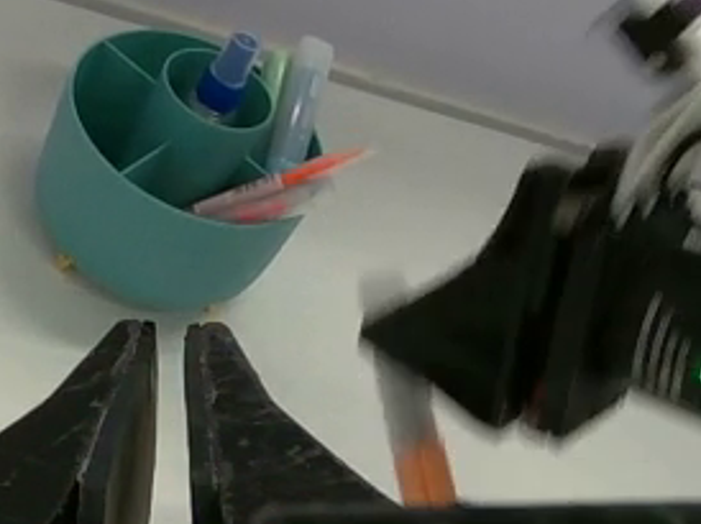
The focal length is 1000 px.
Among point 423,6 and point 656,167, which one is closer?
point 656,167

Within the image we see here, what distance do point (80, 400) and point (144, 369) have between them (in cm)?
2.8

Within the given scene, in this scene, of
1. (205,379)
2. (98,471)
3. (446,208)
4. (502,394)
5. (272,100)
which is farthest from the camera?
(446,208)

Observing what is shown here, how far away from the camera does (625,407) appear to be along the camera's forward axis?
0.713 m

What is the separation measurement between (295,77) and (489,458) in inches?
10.01

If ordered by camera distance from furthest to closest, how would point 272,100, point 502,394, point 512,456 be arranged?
point 512,456, point 272,100, point 502,394

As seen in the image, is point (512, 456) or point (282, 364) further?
point (512, 456)

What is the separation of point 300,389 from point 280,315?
0.166 feet

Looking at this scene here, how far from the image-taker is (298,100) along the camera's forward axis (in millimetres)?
564

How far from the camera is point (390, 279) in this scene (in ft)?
2.216

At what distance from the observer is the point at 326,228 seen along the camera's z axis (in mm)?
678

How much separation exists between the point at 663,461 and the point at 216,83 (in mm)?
399

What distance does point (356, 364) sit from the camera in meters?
0.613

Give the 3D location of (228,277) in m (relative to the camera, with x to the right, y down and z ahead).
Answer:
(-0.067, 0.008, 0.539)

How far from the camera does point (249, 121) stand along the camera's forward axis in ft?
1.772

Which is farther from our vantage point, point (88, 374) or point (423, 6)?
point (423, 6)

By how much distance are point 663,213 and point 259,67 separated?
280mm

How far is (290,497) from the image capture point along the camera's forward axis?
83 mm

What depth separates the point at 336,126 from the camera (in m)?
0.757

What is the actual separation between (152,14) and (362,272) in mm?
261

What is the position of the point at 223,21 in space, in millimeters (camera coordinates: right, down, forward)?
(-100, -188, 773)

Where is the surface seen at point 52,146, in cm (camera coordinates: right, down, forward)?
(-15.9, -6.1, 51.8)

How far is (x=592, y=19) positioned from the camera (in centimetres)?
83.0
